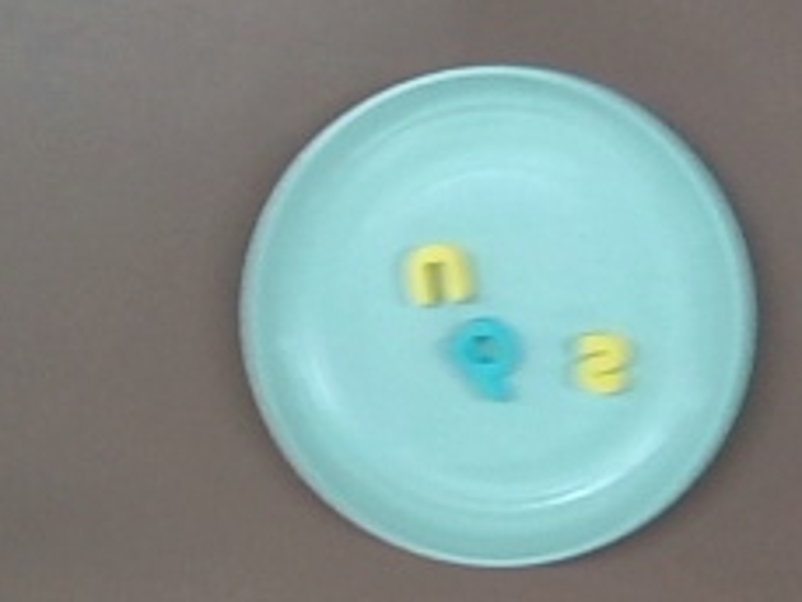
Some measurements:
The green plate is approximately 203 mm in width.
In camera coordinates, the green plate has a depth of 550 mm.
